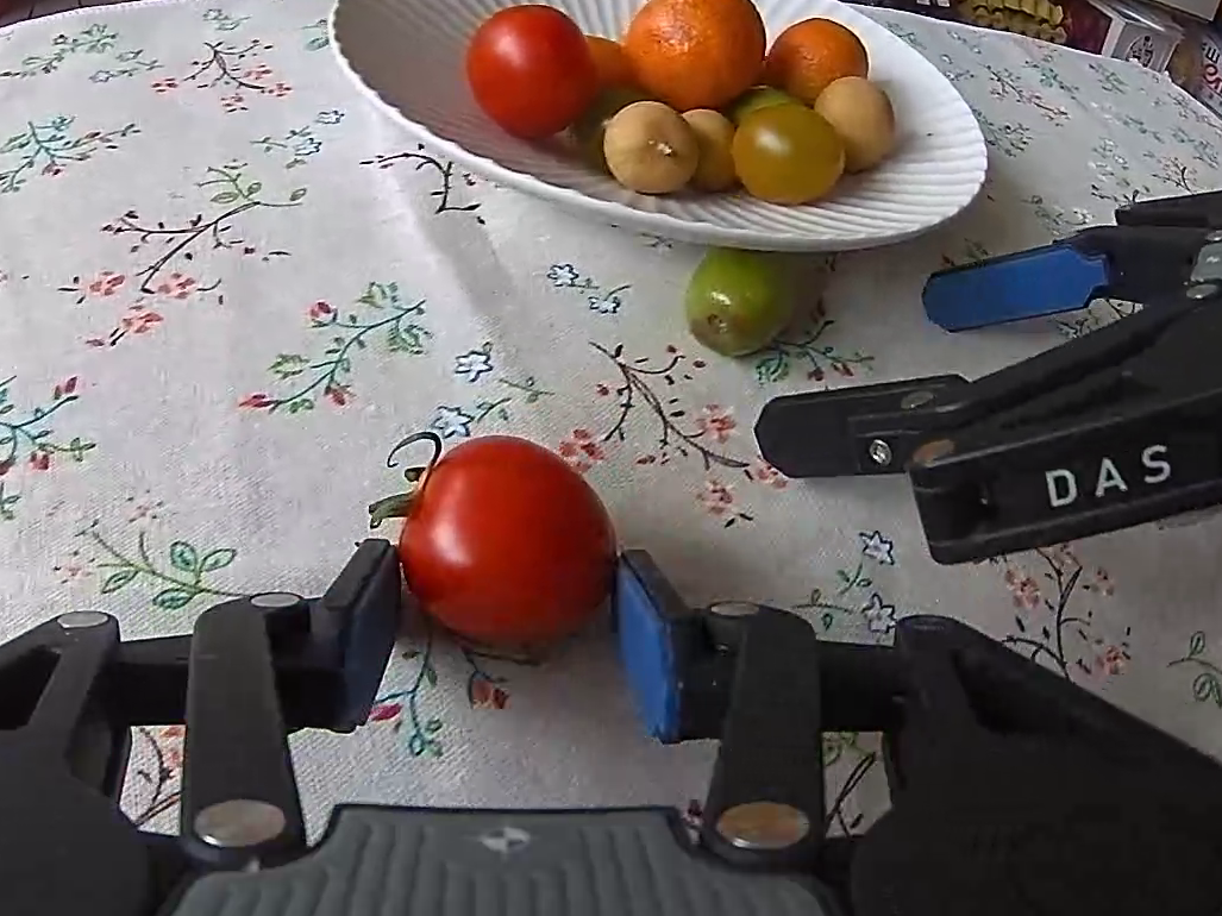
how wide would u say the red tomato at <527, 61> is
I need it in cm. Digits only. -> 3.4
depth from camera for the red tomato at <527, 61>
I need it in cm. Digits only. -> 22.7
Depth of the white ribbed plate from the viewer? I need it in cm. Digits only. -> 27.2
I need the actual distance from the white ribbed plate at <408, 17> to the red tomato at <527, 61>, not the on-screen one. I need it in cm. Digits only. -> 6.6
